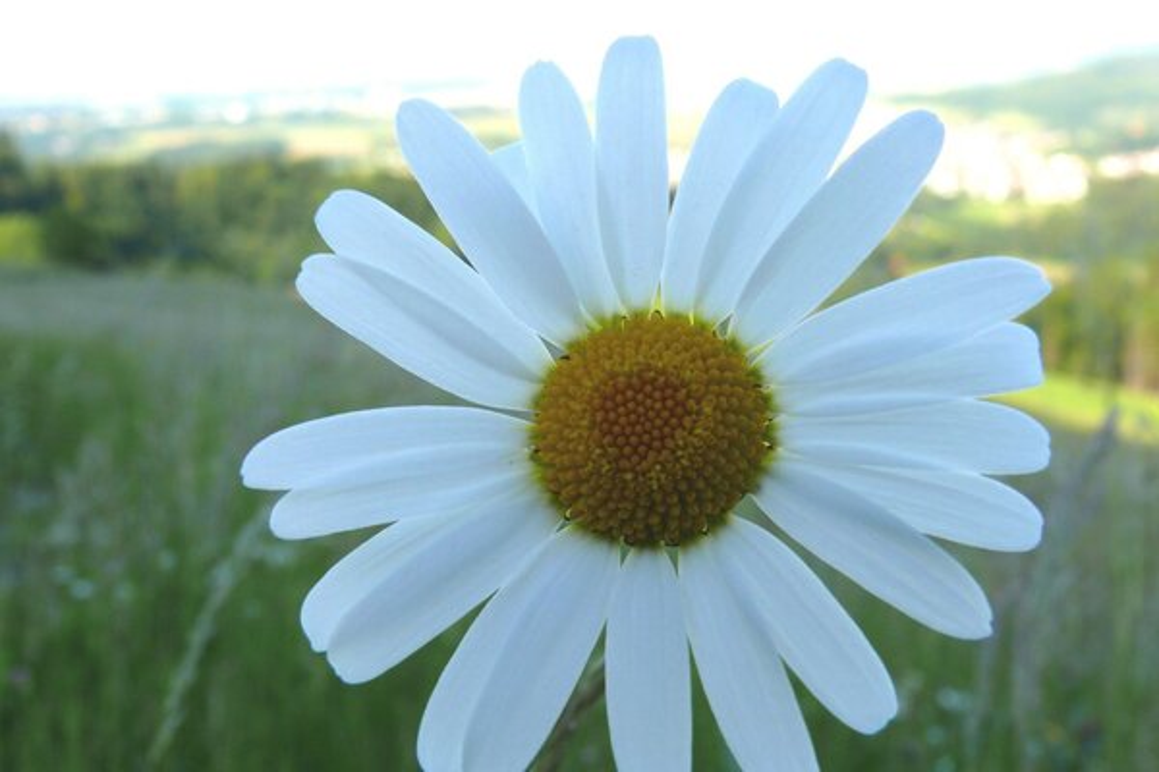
real length of the white petal at 908,319 = 18 mm
depth reading for the white petal at 908,319 = 111 mm
